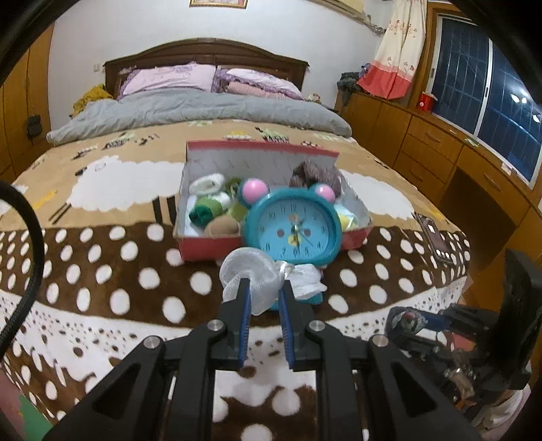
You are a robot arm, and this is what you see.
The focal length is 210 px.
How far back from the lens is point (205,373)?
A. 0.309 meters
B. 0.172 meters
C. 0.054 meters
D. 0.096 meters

C

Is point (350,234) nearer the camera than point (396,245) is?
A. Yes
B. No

A

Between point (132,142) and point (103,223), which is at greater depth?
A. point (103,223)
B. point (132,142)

B

